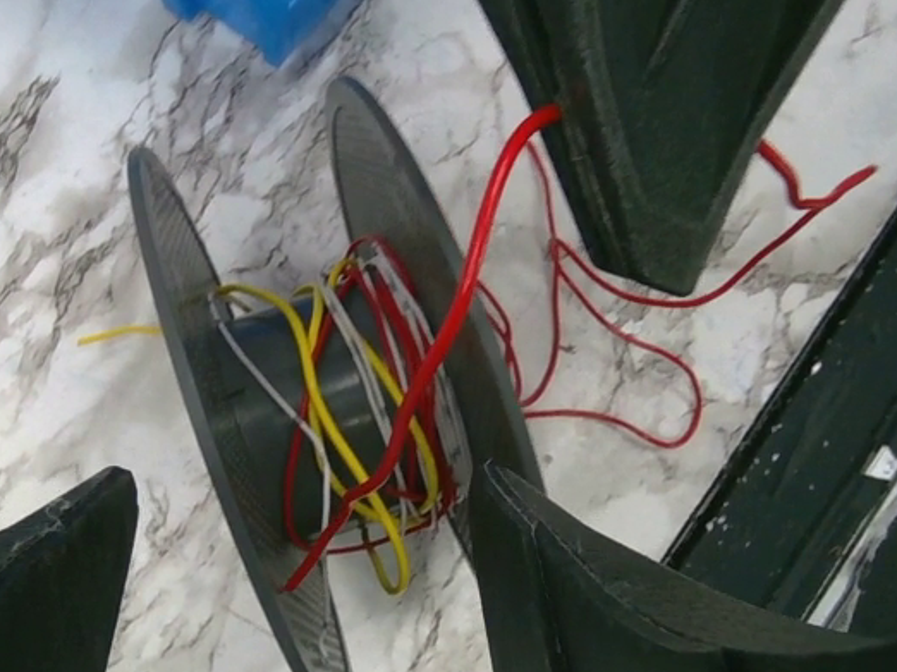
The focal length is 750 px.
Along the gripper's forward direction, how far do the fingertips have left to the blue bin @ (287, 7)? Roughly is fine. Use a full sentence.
Only counting the approach direction, the blue bin @ (287, 7) is forward of the fingertip plane by 10 inches.
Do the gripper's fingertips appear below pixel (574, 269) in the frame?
Yes.
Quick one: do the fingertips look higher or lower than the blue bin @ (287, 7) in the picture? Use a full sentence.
The fingertips are lower in the picture.
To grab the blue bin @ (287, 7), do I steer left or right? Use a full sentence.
In this image, the blue bin @ (287, 7) sits on the gripper's left.
